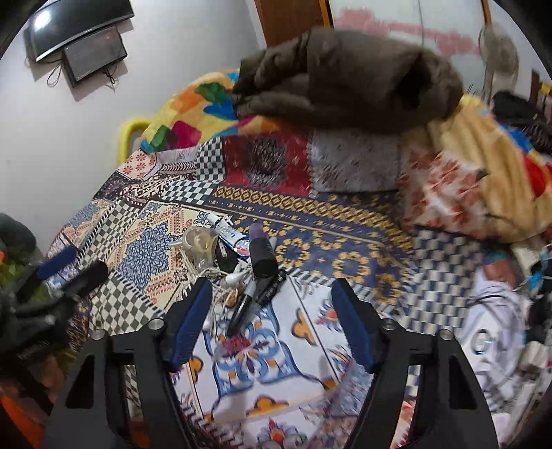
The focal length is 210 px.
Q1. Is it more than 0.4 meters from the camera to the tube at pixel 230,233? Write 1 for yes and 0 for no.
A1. 0

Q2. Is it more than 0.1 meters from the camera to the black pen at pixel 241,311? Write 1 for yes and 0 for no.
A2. 1

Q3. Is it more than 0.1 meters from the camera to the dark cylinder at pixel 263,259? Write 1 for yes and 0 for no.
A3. 1

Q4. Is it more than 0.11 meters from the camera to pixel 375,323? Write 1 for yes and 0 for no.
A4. 0

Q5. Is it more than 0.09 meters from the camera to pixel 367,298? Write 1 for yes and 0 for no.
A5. 1

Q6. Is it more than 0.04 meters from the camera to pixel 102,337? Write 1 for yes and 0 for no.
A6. 1

